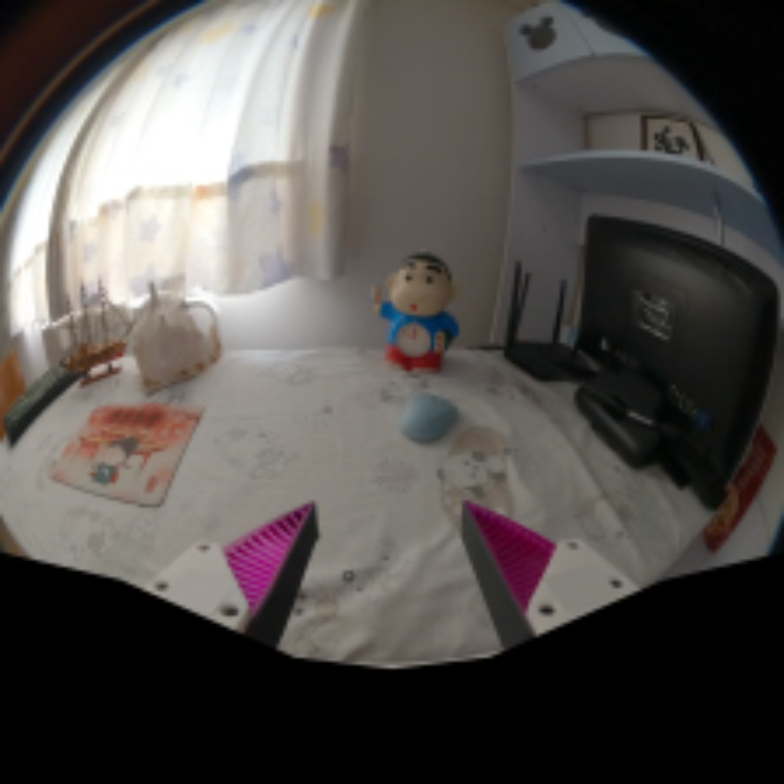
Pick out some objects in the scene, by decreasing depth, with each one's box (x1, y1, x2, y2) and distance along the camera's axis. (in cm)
cartoon boy figurine: [374, 252, 458, 371], 53.8 cm
light blue object: [399, 392, 458, 444], 39.6 cm

